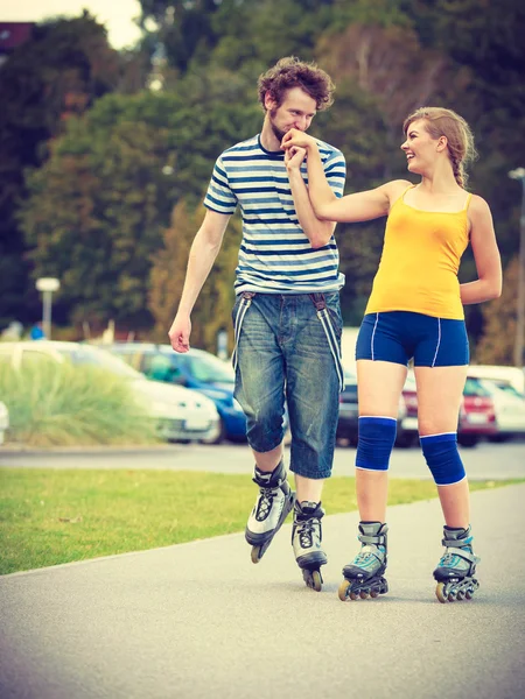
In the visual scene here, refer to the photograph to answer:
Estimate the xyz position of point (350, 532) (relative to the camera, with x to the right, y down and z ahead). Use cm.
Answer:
(52, 108, 862)

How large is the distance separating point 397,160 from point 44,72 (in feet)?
59.2

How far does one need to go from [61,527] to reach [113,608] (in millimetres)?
3287

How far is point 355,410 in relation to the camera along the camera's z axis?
23000mm

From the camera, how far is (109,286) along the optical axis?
59531 millimetres

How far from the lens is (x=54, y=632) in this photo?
5094 millimetres

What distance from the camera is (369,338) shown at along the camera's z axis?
19.9 feet

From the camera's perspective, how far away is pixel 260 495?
6.48m

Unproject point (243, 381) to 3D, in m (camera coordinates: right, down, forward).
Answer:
(-0.08, 0.14, 6.32)

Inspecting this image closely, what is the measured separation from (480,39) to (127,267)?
54.1ft

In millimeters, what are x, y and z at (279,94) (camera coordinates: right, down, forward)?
(70, -1062, 6125)

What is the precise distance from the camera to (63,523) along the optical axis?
903 centimetres

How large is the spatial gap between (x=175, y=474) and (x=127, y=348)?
10.2 metres

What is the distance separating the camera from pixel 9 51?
66750 millimetres

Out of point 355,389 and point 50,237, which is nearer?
point 355,389

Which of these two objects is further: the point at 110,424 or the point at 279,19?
the point at 279,19

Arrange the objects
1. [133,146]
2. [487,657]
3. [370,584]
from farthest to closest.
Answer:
[133,146], [370,584], [487,657]

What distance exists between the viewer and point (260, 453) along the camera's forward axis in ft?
21.1

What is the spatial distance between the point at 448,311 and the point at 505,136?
2002 inches

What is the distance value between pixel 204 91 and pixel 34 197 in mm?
8409

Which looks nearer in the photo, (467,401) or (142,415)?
(142,415)

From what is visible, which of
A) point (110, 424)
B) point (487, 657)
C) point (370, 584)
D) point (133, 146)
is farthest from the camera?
point (133, 146)

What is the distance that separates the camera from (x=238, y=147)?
6371mm
